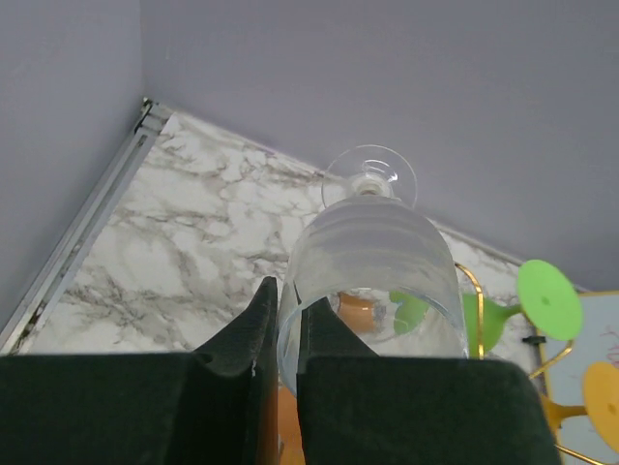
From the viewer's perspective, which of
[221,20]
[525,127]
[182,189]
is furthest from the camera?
[182,189]

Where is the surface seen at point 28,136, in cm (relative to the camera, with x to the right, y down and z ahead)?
(-29.7, -10.5, 39.1)

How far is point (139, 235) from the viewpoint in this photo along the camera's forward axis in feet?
1.87

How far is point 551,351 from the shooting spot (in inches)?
28.66

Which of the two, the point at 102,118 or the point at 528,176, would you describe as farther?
the point at 528,176

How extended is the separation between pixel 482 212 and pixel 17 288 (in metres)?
0.78

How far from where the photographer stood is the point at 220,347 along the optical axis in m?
0.08

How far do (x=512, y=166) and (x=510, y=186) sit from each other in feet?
0.18

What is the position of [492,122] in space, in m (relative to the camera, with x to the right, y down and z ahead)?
(0.271, -0.172, 0.567)

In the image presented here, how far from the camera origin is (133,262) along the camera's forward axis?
0.55m

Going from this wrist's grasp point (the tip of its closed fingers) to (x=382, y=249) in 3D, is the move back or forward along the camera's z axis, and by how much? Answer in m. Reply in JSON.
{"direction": "back", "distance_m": 0.018}

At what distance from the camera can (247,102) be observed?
648 millimetres

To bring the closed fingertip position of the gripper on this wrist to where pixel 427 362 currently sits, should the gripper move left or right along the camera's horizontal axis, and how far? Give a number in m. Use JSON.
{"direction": "right", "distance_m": 0.017}

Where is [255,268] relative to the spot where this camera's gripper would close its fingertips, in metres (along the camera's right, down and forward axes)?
(-0.086, 0.032, 0.467)

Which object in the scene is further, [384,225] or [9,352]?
[9,352]

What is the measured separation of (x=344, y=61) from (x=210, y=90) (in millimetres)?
244

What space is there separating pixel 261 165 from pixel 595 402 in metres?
0.58

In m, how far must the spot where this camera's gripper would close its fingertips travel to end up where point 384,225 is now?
0.04

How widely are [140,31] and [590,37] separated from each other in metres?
0.60

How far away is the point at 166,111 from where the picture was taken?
2.241ft

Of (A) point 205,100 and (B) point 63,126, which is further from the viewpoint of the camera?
(A) point 205,100

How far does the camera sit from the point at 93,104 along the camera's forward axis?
50.6 cm

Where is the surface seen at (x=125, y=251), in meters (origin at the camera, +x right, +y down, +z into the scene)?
(-0.275, 0.021, 0.553)

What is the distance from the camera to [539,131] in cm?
56.1

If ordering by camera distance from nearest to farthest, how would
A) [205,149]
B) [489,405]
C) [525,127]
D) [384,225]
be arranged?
1. [489,405]
2. [384,225]
3. [525,127]
4. [205,149]

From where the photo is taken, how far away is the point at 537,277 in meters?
0.35

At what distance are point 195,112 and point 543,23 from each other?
1.790 ft
